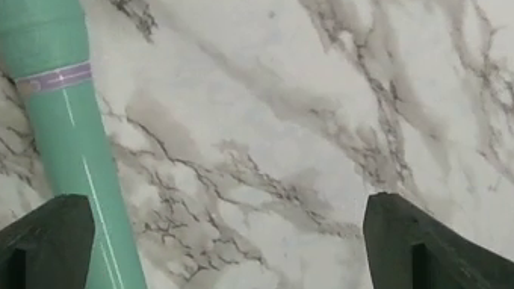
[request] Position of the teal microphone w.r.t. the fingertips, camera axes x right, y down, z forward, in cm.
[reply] [-9.2, -7.0, 12.4]
